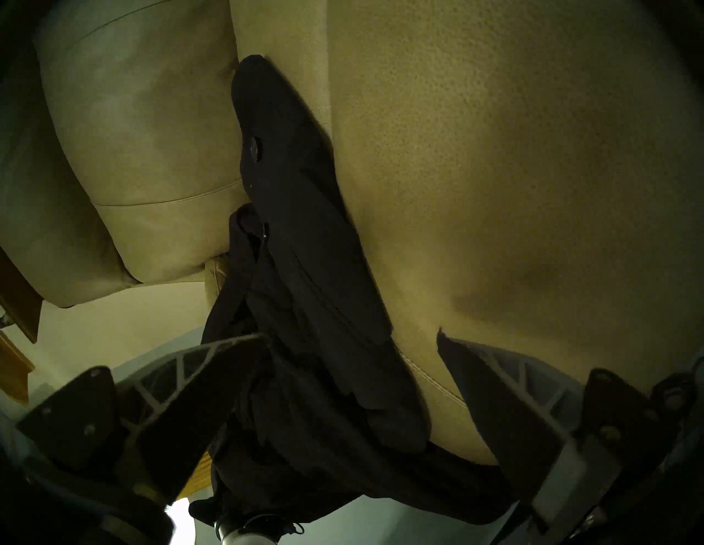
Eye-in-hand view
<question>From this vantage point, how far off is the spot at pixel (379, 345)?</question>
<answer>Approximately 20.6 cm</answer>
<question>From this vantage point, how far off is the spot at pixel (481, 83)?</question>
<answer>Approximately 7.7 cm</answer>
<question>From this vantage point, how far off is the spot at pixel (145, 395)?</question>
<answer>Approximately 6.2 cm</answer>
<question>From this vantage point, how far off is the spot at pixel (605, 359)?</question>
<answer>Approximately 9.0 cm</answer>
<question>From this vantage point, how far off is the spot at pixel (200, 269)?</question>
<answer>Approximately 58.9 cm</answer>
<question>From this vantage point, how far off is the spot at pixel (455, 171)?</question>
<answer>Approximately 10.2 cm</answer>
